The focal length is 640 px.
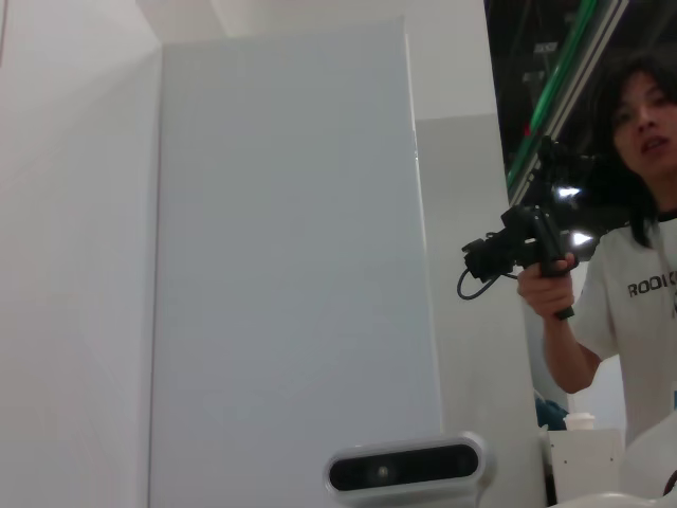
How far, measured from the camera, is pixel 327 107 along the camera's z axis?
3.082 ft

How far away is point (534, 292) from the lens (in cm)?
98.2

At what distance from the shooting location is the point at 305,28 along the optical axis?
2.18 metres

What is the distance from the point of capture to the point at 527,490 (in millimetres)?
1706

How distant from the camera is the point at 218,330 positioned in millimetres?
860

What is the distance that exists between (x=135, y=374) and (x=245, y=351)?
13.9 cm

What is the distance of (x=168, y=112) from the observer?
0.97 meters

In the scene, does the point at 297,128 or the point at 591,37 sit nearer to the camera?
the point at 297,128

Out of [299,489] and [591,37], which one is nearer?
[299,489]

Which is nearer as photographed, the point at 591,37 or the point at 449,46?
the point at 449,46

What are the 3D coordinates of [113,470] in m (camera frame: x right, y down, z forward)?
(-0.243, 0.239, 0.727)

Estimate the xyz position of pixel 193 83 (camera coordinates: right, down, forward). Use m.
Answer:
(-0.208, -0.263, 0.978)

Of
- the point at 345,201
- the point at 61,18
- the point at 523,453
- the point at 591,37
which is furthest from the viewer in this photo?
the point at 591,37

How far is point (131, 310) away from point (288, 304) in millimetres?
199

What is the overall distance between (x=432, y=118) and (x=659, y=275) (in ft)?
3.47

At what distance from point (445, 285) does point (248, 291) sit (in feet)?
3.68

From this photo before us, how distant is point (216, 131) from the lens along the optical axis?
949 mm

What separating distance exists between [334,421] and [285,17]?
1.73 metres

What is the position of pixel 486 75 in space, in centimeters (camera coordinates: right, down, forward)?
(49.0, -57.5, 205.3)

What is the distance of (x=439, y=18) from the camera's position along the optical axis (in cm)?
212.9

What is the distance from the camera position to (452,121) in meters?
2.02

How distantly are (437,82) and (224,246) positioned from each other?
138.1cm

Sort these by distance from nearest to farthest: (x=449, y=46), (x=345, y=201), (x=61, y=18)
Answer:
(x=61, y=18)
(x=345, y=201)
(x=449, y=46)
